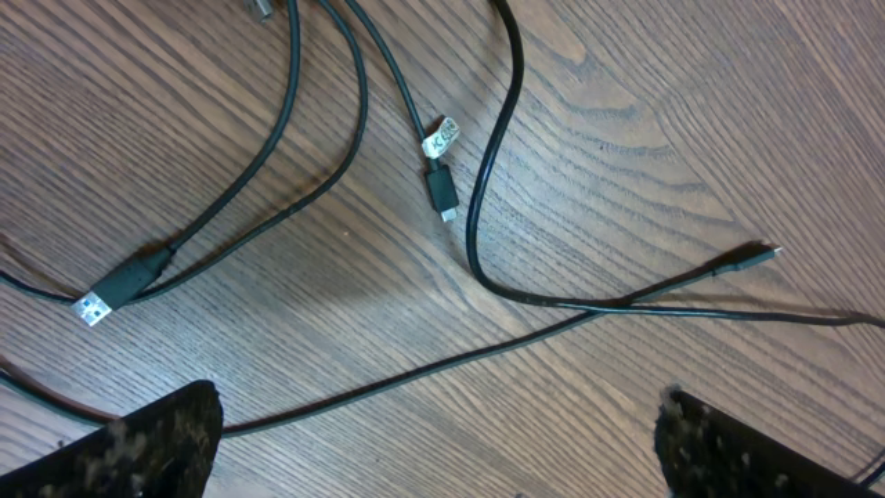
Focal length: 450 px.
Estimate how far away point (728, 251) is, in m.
0.261
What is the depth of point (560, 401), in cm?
26.3
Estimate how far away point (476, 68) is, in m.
0.212
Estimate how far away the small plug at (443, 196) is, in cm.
22.9
